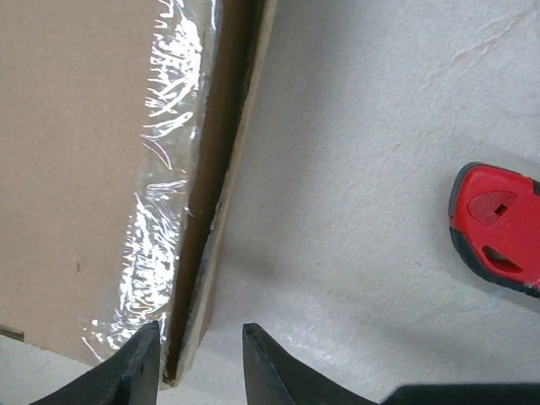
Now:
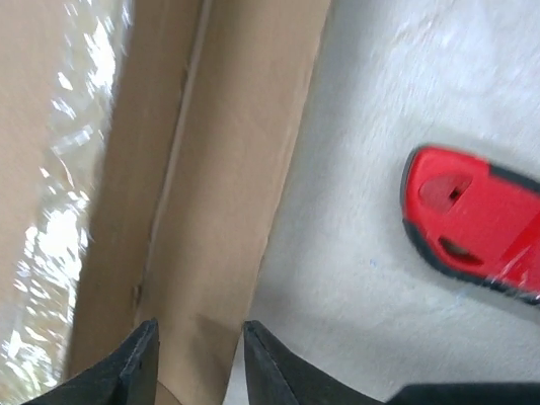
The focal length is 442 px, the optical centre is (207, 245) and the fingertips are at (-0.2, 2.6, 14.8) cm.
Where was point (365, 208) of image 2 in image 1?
[413, 214]
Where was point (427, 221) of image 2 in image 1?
[473, 231]
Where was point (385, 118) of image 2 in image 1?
[437, 135]
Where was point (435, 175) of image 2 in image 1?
[484, 192]
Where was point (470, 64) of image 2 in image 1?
[521, 88]
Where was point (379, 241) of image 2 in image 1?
[425, 245]
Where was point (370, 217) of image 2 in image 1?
[417, 223]
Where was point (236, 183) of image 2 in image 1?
[301, 182]
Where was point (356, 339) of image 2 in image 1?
[397, 331]
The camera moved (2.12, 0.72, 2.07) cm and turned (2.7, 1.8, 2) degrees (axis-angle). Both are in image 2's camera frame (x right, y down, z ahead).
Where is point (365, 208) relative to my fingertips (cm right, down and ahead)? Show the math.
In image 1: (413, 214)
Lens distortion: small, but the parallax is too slight for a reliable depth
Depth ≈ 16.9 cm
Right of the camera = (x - centre x) * depth / focal length = (365 - 207) * 16.9 / 442 = 6.0 cm
Down from the camera = (y - centre y) * depth / focal length = (208 - 245) * 16.9 / 442 = -1.4 cm
From the fingertips = (right, down, depth) - fingertips = (6.0, -1.4, 16.9) - (-0.2, 2.6, 14.8) = (6.2, -4.0, 2.1) cm
Would the fingertips close on that exact spot? no
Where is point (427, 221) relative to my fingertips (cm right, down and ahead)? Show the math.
In image 1: (473, 231)
Lens distortion: small, but the parallax is too slight for a reliable depth
Depth ≈ 14.3 cm
Right of the camera = (x - centre x) * depth / focal length = (427 - 207) * 14.3 / 442 = 7.1 cm
Down from the camera = (y - centre y) * depth / focal length = (221 - 245) * 14.3 / 442 = -0.8 cm
From the fingertips = (right, down, depth) - fingertips = (7.1, -0.8, 14.3) - (-0.2, 2.6, 14.8) = (7.3, -3.4, -0.5) cm
Would the fingertips close on that exact spot? no
